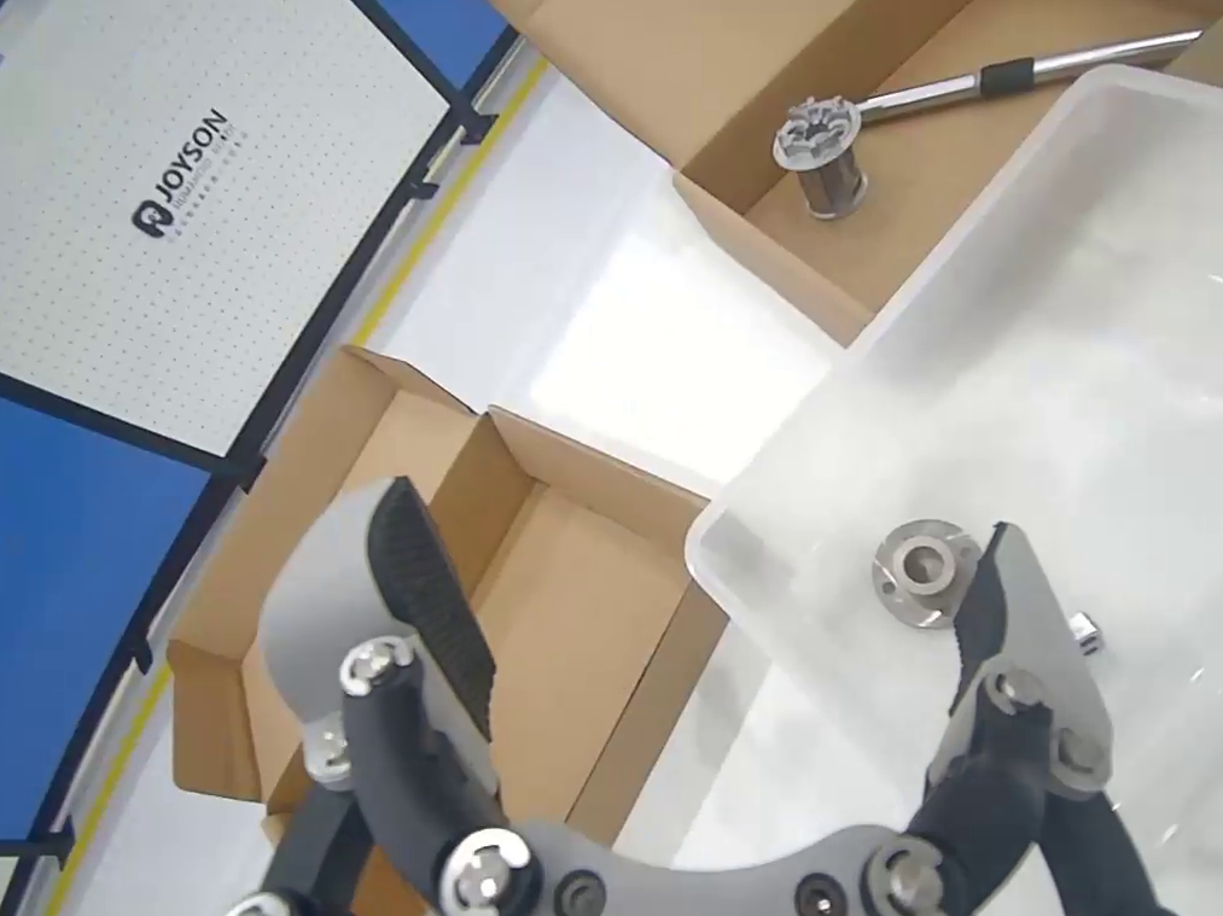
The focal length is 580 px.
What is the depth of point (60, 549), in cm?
157.6
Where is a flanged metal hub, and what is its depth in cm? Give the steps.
Position in the image: (921, 569)
Opposite edges: (898, 619), (944, 521)
Size in pixels = sqrt((944 - 898)^2 + (619 - 521)^2) = 108 px
Actual size ≈ 5.4 cm
Distance from the camera = focal length * actual size / size in pixels = 580 * 5.4 / 108 = 29.0 cm
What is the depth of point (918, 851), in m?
0.06
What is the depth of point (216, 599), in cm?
53.1
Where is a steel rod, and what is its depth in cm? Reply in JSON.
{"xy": [1030, 79], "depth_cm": 34.7}
